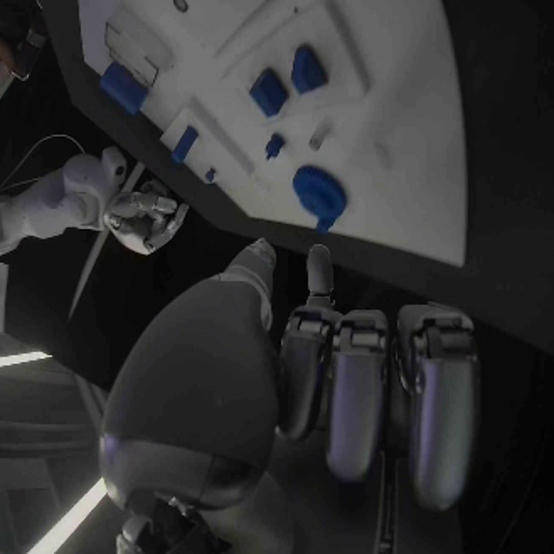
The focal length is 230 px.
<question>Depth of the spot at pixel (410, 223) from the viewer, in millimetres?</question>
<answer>Roughly 200 mm.</answer>
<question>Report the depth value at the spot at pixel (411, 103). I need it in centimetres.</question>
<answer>Roughly 11.1 cm.</answer>
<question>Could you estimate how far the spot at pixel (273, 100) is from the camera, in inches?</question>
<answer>Roughly 5.8 in.</answer>
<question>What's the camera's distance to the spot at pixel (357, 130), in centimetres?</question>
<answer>Roughly 15.4 cm.</answer>
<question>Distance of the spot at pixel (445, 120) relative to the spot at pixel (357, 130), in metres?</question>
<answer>Roughly 0.065 m.</answer>
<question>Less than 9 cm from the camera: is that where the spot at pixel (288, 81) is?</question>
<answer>No.</answer>
